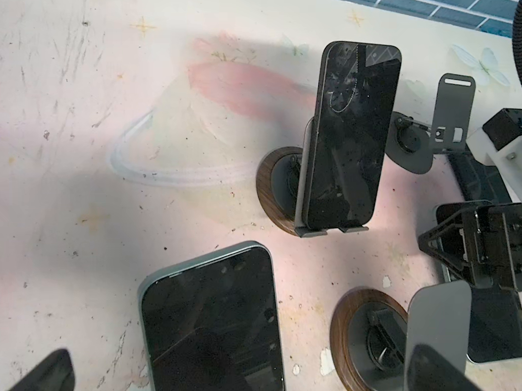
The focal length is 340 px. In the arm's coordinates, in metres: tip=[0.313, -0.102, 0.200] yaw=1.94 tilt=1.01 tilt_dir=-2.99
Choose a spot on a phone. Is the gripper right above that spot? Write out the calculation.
Phone: pixel (212, 348)
Where the gripper would land: (180, 366)
Error right in the picture ≈ 0.017 m
Error up in the picture ≈ 0.007 m
Picture right, in the arm's axes = (cos(yaw), sin(yaw)) = (cos(1.94), sin(1.94)) = (-0.361, 0.933)
Picture up, in the arm's axes = (-sin(yaw), cos(yaw)) = (-0.933, -0.361)
Move = error right * picture right + error up * picture up = 0.017 * (-0.361, 0.933) + 0.007 * (-0.933, -0.361) = (-0.013, 0.013) m
Target = tip + move = (0.313, -0.102) + (-0.013, 0.013) = (0.300, -0.089) m
Length of the move = sqrt((-0.013)^2 + 0.013^2) = 0.018 m
Lined up (within 0.02 m)? 0.018 < 0.02, so yes
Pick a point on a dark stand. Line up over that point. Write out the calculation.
Dark stand: pixel (451, 107)
Where the gripper would land: (180, 366)
Error right in the picture ≈ 0.297 m
Error up in the picture ≈ 0.235 m
Picture right, in the arm's axes = (cos(yaw), sin(yaw)) = (cos(1.94), sin(1.94)) = (-0.361, 0.933)
Picture up, in the arm's axes = (-sin(yaw), cos(yaw)) = (-0.933, -0.361)
Move = error right * picture right + error up * picture up = 0.297 * (-0.361, 0.933) + 0.235 * (-0.933, -0.361) = (-0.326, 0.192) m
Target = tip + move = (0.313, -0.102) + (-0.326, 0.192) = (-0.013, 0.090) m
Length of the move = sqrt((-0.326)^2 + 0.192^2) = 0.378 m
Already lined up (within 0.02 m)? 0.378 >= 0.02, so no
